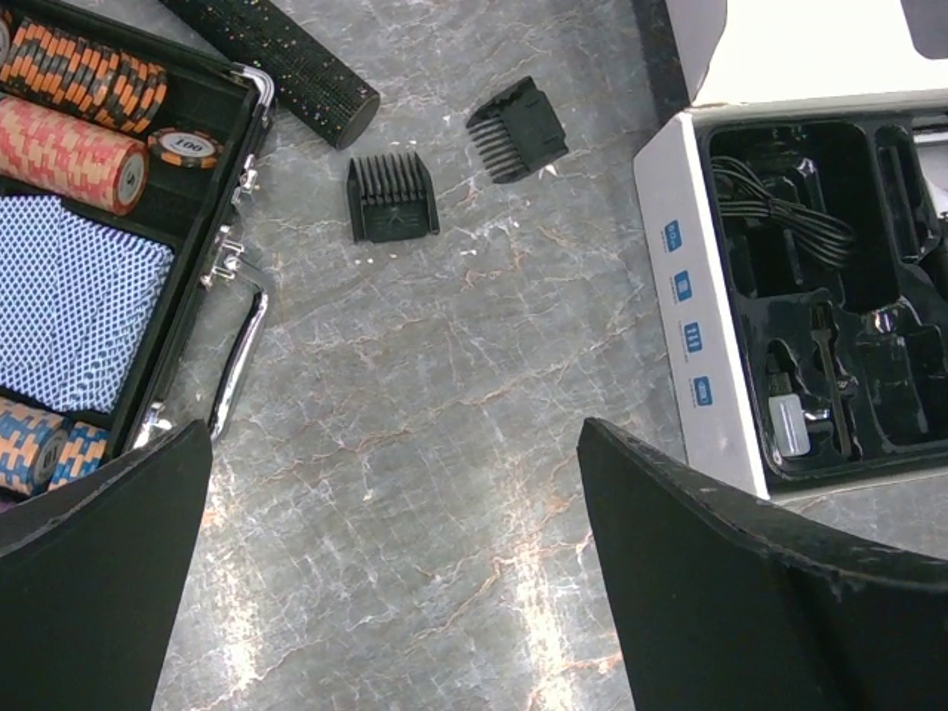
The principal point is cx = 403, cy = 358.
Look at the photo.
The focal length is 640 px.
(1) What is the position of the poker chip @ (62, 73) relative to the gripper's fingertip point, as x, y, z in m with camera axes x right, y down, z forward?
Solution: (-0.170, -0.162, 0.172)
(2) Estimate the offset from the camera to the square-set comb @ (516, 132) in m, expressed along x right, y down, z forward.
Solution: (0.067, -0.133, 0.378)
